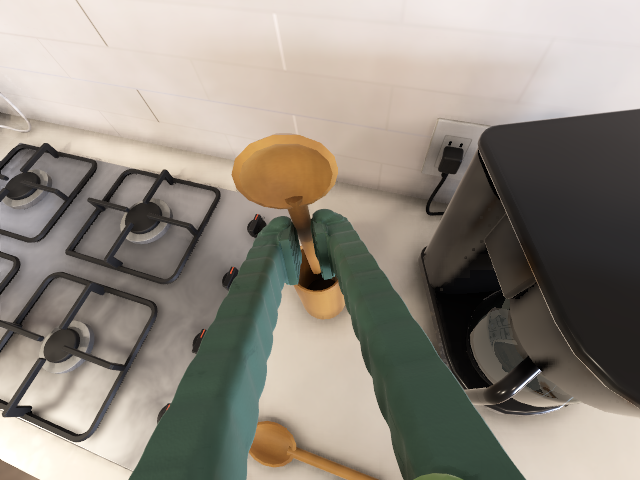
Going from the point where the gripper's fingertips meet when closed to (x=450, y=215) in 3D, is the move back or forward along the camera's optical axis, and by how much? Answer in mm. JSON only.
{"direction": "forward", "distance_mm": 138}

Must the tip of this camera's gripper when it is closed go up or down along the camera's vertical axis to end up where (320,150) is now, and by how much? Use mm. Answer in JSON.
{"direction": "up", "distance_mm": 38}

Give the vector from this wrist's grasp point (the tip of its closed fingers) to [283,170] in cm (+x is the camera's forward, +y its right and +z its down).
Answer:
(-7.6, -0.8, -3.6)

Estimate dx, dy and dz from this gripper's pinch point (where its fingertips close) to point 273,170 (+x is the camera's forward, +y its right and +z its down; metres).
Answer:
(-0.078, -0.013, -0.035)

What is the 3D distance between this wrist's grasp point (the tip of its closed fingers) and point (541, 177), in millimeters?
200

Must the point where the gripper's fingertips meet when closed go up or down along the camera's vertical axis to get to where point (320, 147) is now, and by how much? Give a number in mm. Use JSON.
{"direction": "up", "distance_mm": 39}

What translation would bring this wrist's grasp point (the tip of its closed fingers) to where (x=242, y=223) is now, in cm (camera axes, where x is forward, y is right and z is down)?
(35.3, -13.4, -3.2)

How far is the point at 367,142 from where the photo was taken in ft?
1.659

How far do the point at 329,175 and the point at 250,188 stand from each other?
4.0 cm

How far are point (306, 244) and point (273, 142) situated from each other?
145mm

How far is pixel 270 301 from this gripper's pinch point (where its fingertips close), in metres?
0.088

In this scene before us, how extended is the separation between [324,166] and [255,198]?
0.136ft

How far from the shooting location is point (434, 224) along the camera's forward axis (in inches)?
22.13

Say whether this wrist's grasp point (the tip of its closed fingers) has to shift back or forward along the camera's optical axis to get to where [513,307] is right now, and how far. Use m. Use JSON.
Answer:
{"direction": "forward", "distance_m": 0.051}

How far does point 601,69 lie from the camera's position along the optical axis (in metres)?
0.319

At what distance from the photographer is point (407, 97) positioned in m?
0.414

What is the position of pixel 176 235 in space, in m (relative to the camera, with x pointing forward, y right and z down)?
(0.586, -0.267, -0.008)

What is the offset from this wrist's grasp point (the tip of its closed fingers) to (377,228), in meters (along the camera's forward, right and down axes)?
(0.334, 0.114, -0.022)

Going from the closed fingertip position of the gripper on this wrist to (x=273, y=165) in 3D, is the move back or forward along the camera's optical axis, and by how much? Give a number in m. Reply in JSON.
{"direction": "back", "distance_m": 0.082}

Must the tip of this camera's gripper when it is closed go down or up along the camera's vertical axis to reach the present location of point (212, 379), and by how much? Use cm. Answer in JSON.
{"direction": "down", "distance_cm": 4.0}
